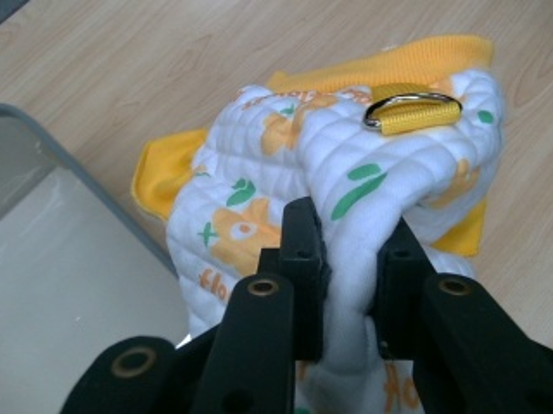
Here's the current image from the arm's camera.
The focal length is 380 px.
Relative to the camera, the surface at (71, 383) sits at a depth of 297 mm.
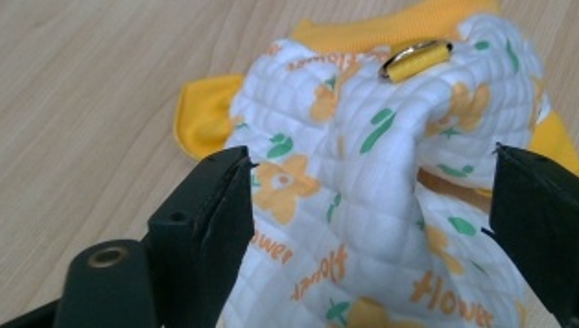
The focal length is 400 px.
Relative to the camera, the surface at (384, 181) sits at a depth of 106 mm.
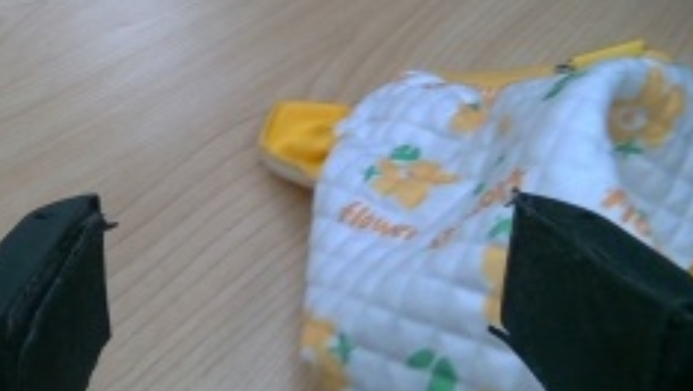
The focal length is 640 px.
Relative to the camera, the surface at (448, 377) sits at a depth of 168 mm.
